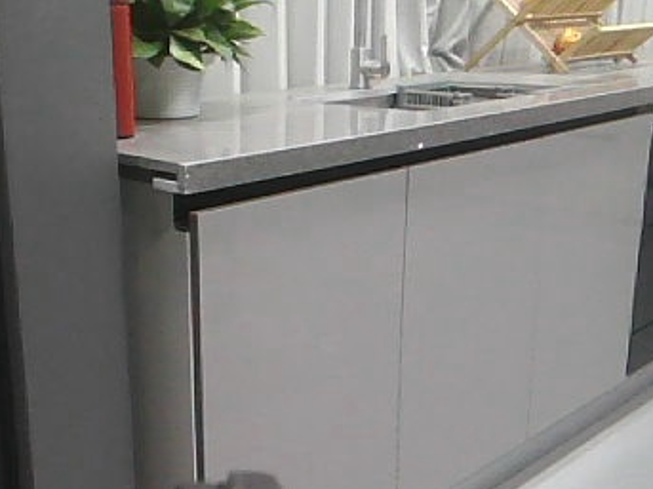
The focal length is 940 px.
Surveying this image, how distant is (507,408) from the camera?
2.095 metres

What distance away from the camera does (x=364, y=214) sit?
1604 mm

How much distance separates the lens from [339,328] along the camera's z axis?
1593 mm

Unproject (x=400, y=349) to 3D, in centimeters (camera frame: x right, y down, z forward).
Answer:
(13.5, 19.3, 174.3)

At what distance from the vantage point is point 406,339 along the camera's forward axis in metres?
1.751

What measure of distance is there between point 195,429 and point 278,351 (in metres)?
0.210

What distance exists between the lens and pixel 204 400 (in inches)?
52.47

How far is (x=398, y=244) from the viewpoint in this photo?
1.699 m

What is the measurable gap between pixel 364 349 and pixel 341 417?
0.127m

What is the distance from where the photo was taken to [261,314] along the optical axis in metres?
1.433

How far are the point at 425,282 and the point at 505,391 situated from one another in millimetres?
438

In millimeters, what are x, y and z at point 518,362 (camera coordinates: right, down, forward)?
(414, 258, 2102)

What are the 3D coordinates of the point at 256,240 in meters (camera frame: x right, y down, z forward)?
(-0.105, -0.006, 1.398)

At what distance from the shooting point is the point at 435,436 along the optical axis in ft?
6.132

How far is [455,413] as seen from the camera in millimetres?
1919
